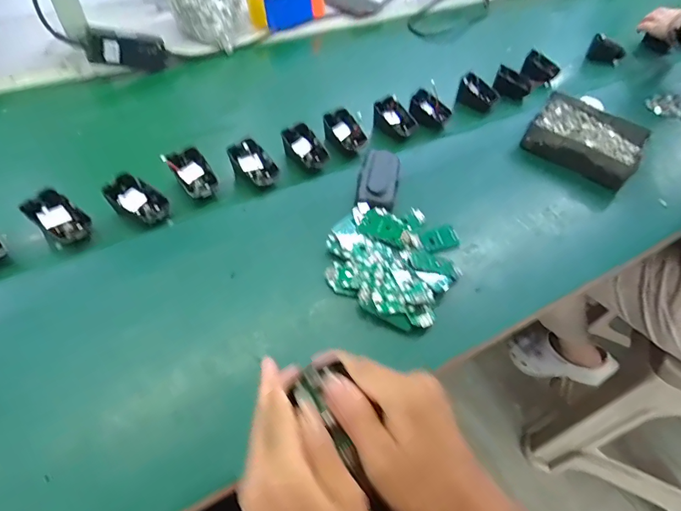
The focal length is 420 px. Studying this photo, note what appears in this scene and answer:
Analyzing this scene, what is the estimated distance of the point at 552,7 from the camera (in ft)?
3.41

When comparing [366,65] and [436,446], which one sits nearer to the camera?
[436,446]

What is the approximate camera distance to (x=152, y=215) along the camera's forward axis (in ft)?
1.68

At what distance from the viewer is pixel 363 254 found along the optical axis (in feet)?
1.60

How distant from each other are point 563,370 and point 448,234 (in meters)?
0.72

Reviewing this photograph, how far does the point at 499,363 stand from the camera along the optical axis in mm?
1162

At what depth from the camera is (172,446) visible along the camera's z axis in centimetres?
36.7

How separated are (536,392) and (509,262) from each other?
27.33 inches

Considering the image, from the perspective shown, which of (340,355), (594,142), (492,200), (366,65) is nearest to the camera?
(340,355)

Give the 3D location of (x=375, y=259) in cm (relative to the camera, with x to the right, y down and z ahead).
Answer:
(4.1, 0.5, 48.2)

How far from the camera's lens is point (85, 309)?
1.554 ft

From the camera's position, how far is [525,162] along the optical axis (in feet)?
2.09

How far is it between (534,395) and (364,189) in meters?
0.83

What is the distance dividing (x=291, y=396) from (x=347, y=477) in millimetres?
59

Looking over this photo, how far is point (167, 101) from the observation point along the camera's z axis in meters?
0.86

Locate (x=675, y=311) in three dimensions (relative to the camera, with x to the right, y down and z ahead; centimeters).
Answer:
(54.6, 9.2, 68.6)

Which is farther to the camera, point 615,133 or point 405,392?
point 615,133

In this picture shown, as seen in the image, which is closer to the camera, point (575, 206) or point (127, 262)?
point (127, 262)

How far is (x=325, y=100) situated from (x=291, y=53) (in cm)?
12.4

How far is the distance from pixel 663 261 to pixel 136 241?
0.81 meters

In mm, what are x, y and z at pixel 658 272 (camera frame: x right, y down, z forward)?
(529, 29, 700)

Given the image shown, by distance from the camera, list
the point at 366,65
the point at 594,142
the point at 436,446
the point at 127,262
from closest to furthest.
the point at 436,446
the point at 127,262
the point at 594,142
the point at 366,65

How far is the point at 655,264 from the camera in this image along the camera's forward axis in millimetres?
703
